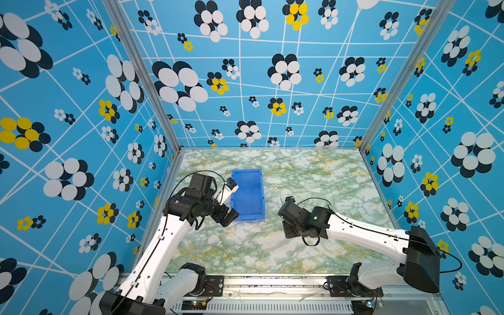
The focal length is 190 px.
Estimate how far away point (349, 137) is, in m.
1.19
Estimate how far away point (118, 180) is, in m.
0.77
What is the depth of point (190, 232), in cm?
89.2
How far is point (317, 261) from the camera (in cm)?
81.1
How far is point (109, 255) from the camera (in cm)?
71.9
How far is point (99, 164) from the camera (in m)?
0.68
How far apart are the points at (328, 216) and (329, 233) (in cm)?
4.6
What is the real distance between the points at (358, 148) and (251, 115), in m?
0.72
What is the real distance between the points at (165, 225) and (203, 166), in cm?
69.2
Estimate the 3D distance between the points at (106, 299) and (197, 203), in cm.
25.2
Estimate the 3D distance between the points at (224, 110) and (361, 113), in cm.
75.6
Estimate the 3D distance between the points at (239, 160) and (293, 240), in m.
0.54
